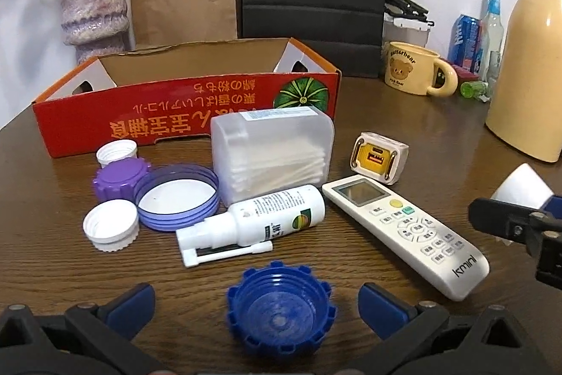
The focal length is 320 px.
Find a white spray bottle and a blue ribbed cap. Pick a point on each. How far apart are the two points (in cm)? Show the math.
White spray bottle: pixel (259, 221), depth ≈ 19.6 cm
Blue ribbed cap: pixel (281, 319), depth ≈ 15.5 cm
Difference across the image ≈ 5.0 cm
Depth difference = 19.6 - 15.5 = 4.1 cm
Total distance = √(difference across the image² + depth difference²) = √(5.0² + 4.1²) = 6.5 cm
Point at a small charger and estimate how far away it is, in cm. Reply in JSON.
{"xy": [379, 155], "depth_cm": 24.4}
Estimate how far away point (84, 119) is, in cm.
29.0
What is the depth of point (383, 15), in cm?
47.7
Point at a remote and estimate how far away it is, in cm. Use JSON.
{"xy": [405, 230], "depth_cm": 19.2}
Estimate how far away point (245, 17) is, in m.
0.476
